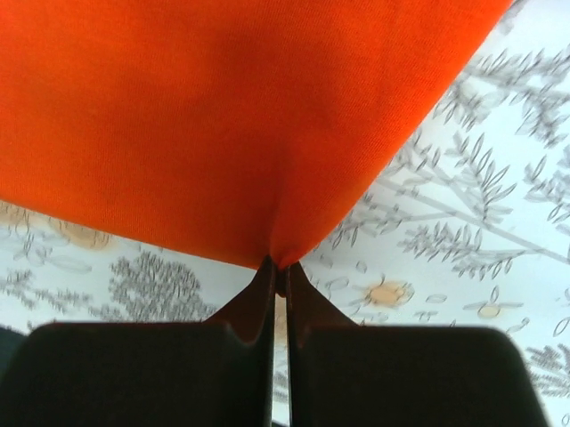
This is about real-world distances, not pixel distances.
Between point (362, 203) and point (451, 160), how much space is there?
3.4cm

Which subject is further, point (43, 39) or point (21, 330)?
point (21, 330)

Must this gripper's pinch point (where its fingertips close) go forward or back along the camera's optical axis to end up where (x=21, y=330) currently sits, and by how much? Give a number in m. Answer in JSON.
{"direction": "forward", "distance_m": 0.068}

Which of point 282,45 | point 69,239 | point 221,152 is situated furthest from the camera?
point 69,239

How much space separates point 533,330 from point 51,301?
0.252 meters

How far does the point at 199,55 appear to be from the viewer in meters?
0.104

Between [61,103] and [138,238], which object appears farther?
[138,238]

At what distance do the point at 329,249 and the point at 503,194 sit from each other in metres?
0.068

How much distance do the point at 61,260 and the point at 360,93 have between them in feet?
0.530

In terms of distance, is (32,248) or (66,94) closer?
(66,94)

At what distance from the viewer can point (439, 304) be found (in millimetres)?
161

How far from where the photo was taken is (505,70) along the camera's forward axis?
0.102 meters

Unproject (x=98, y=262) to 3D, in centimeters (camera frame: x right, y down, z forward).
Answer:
(-9.2, 2.2, 17.1)

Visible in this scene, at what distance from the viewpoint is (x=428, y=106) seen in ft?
0.354

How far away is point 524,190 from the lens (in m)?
0.123

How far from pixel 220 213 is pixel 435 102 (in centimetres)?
8.3

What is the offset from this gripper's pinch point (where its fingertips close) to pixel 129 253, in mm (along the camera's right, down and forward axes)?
(-72, -2, 15)

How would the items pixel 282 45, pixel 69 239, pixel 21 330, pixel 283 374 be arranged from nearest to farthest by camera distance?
pixel 283 374
pixel 282 45
pixel 69 239
pixel 21 330

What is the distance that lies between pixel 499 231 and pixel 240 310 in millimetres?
107

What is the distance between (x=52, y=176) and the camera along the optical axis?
0.129m

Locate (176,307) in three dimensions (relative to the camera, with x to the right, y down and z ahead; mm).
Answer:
(-57, 48, 184)

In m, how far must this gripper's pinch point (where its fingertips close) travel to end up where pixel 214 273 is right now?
0.037

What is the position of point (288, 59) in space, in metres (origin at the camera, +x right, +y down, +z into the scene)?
(0.001, -0.047, 0.103)

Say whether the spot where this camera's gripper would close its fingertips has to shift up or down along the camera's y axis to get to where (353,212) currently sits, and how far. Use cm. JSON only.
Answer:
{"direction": "up", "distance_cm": 2.1}

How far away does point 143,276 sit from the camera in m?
0.173

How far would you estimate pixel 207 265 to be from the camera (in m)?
0.163

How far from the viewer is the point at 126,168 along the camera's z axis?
12.7 cm
